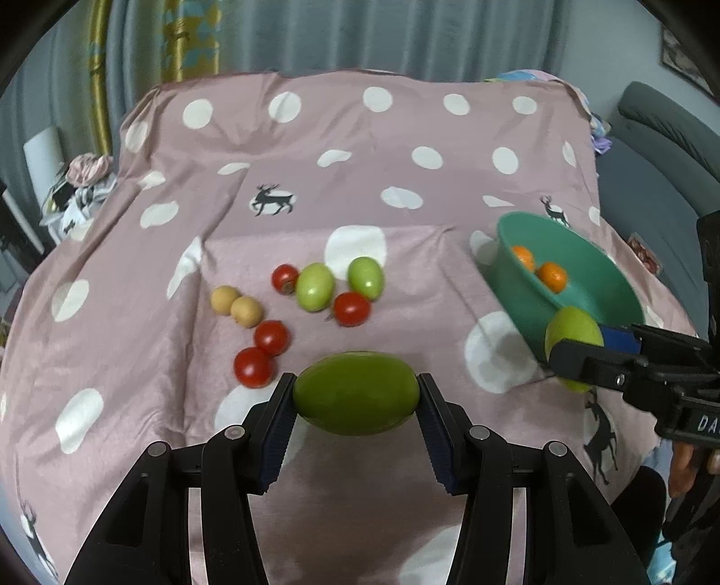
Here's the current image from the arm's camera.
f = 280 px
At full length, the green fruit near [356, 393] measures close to 5 cm.
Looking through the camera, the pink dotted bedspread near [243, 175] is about 43 cm away.
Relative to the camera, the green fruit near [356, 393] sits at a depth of 9 cm.
